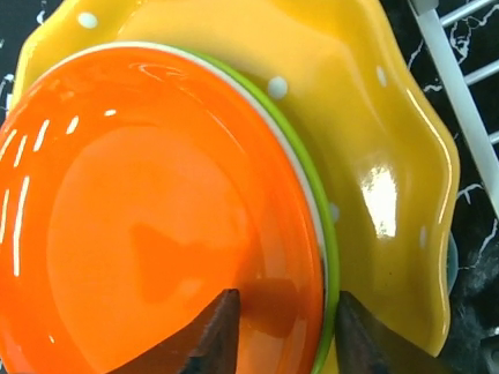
[request] If the goal is clearance from the orange plate at pixel <141, 194>, is the correct sideways move for the gripper right or left?
[reply] Right.
[request] To move the yellow dotted plate at pixel <298, 24> onto the spot where the orange plate at pixel <141, 194> is, which way and how far in camera left/right, up/down and forward/back? Give it in centimetres.
[reply] 5.5 cm left, 5.2 cm down, 1.6 cm forward.
